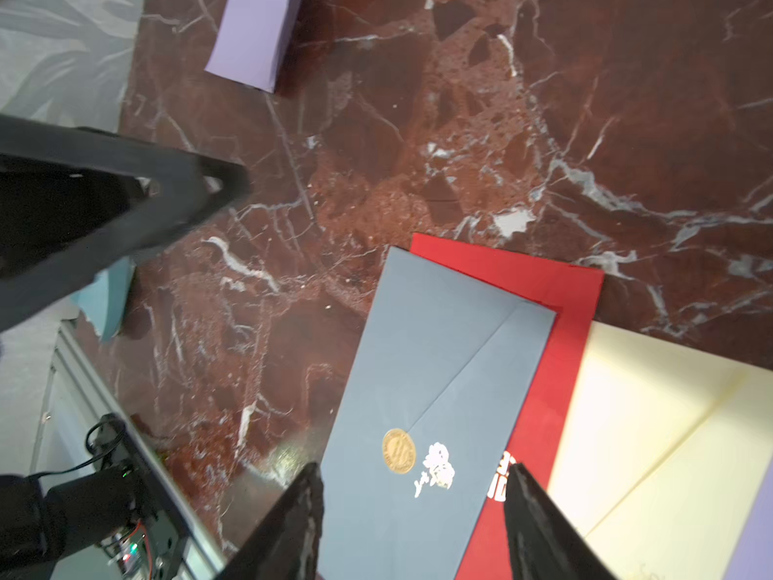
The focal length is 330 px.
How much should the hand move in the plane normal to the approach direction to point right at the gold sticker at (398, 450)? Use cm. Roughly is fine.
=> You'd move 1 centimeter left and 9 centimeters down.
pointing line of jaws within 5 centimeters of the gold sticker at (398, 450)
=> no
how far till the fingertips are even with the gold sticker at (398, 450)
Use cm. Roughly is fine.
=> 8 centimeters ahead.
